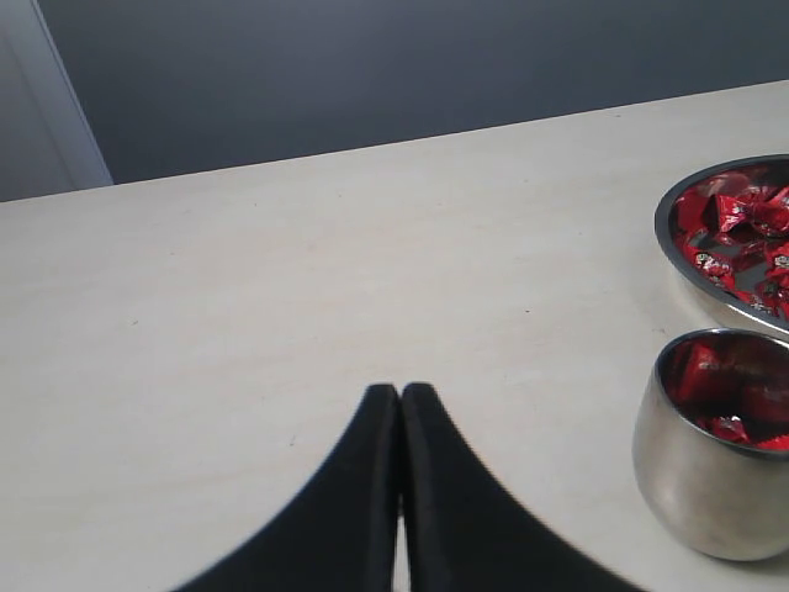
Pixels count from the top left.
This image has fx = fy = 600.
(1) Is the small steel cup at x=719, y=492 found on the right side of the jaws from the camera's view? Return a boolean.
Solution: true
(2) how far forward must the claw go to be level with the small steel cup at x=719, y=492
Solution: ~3.9 in
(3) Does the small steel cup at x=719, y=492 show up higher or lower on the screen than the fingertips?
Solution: lower
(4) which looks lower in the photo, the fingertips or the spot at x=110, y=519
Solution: the spot at x=110, y=519
